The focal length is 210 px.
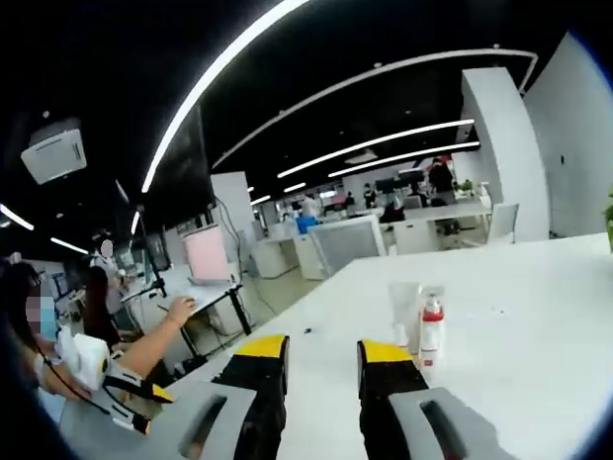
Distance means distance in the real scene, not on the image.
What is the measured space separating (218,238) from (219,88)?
2286 mm

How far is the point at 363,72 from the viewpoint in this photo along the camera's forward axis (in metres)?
2.06

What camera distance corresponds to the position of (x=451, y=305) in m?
0.45

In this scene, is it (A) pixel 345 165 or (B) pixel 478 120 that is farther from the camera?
(A) pixel 345 165

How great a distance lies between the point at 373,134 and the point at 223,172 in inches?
144.70

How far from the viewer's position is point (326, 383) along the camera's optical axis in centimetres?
33.0

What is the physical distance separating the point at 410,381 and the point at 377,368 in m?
0.02

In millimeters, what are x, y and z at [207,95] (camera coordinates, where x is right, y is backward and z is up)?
(-1275, -2022, 1709)

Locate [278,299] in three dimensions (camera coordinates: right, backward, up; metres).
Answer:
(-0.405, -2.818, -0.969)

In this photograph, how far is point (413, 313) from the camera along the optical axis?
0.30 meters

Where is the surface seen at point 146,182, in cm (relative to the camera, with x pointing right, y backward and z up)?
(-307.5, -308.2, 96.2)

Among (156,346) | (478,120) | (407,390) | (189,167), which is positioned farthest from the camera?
(478,120)

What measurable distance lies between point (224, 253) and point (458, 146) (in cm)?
607.4

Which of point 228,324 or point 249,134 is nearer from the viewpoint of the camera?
point 228,324

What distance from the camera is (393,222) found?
2270mm

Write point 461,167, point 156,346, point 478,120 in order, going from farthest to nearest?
1. point 461,167
2. point 478,120
3. point 156,346

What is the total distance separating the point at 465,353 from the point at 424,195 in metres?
4.10

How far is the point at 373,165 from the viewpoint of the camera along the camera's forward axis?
4898 millimetres

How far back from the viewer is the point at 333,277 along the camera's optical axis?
97.2 cm

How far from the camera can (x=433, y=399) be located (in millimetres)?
43

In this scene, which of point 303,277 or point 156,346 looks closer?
point 156,346

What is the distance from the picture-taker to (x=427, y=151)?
4691mm
